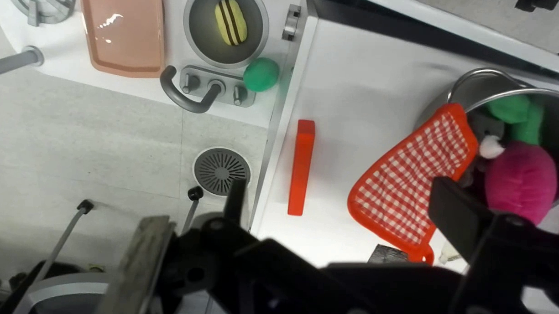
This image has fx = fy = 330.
distance camera the red checked mitt @ (412, 173)
1. 242 mm
2. 128 mm
Answer: 1.
Depth to the point at (17, 16), please.
1. 659 mm
2. 434 mm
Answer: 1.
For this image, determine the depth of the red block @ (301, 168).
1. 303 mm
2. 208 mm
Answer: 1.
Which object lies further away from the lens, the point at (275, 252) or the point at (97, 15)?
1. the point at (97, 15)
2. the point at (275, 252)
Answer: 1.
the depth at the point at (37, 176)?
1. 897 mm
2. 1475 mm
Answer: 2.
Relative to the camera, is the point at (497, 119) farther off than the point at (425, 291)?
1. No
2. Yes
Answer: 2.
